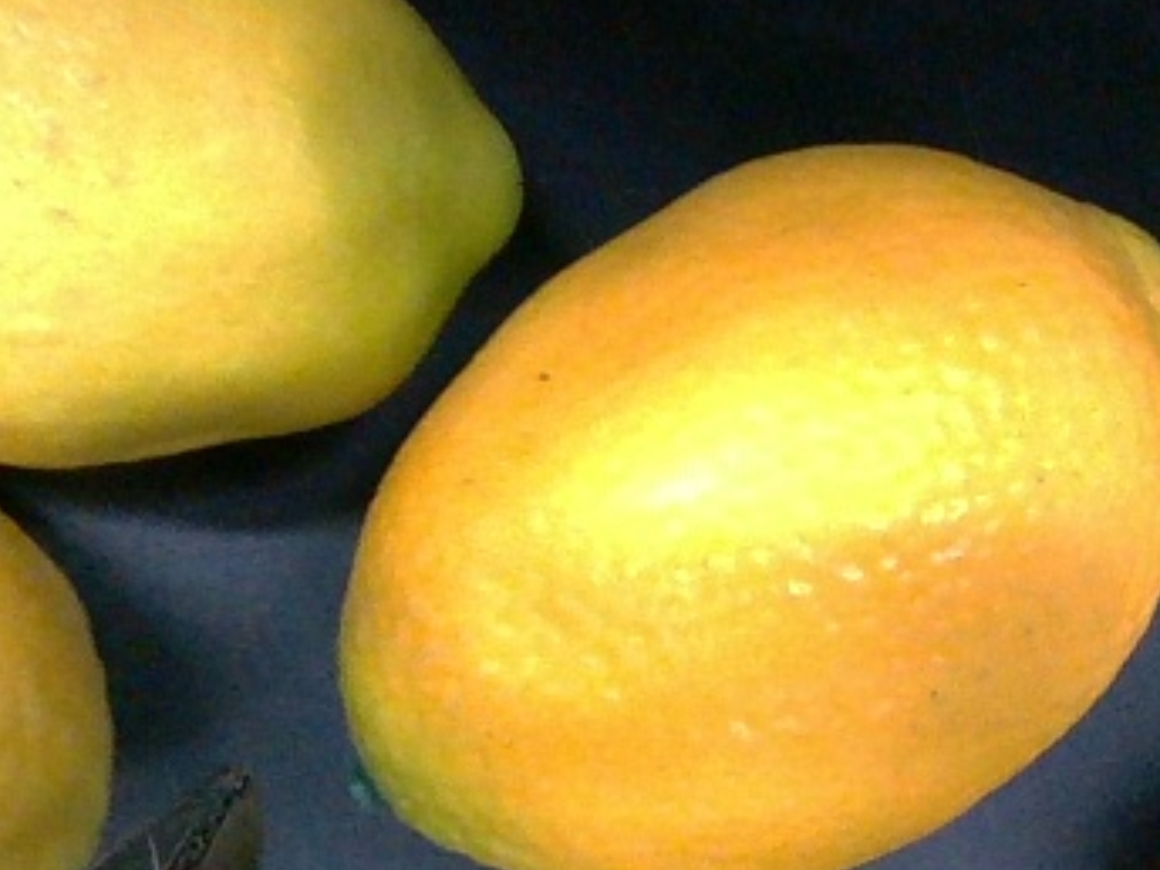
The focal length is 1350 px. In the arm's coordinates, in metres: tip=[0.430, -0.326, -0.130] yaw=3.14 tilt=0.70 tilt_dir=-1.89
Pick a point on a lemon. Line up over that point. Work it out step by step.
Lemon: pixel (773, 527)
Spot straight below the gripper: (757, 809)
Gap right in the picture: about -0.002 m
Gap up in the picture: about 0.022 m
Picture right, in the arm's axes = (cos(yaw), sin(yaw)) = (cos(3.14), sin(3.14)) = (-1.000, 0.002)
Picture up, in the arm's axes = (-sin(yaw), cos(yaw)) = (-0.002, -1.000)
Move = gap right * picture right + gap up * picture up = -0.002 * (-1.000, 0.002) + 0.022 * (-0.002, -1.000) = (0.002, -0.022) m
Target = tip + move = (0.430, -0.326) + (0.002, -0.022) = (0.432, -0.348) m
Length of the move = sqrt(0.002^2 + (-0.022)^2) = 0.022 m
Lined up already (within 0.02 m)? 0.022 >= 0.02, so no
